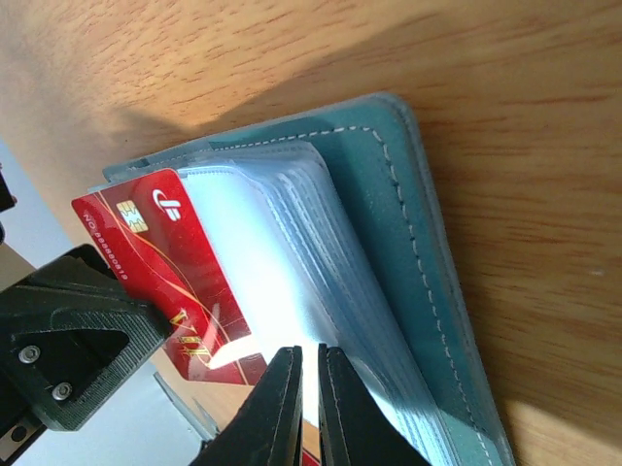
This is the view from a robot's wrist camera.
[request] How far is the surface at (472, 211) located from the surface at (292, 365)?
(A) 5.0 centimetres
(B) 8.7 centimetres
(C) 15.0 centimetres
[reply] A
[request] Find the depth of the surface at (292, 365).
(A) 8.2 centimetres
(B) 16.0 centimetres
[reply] A
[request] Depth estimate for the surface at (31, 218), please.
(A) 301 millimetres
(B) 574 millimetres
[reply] B
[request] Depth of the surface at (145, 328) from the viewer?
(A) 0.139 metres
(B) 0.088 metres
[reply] A
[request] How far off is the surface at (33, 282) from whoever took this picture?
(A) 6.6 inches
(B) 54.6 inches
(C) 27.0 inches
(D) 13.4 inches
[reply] A
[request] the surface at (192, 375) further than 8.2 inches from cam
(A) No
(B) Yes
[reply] A
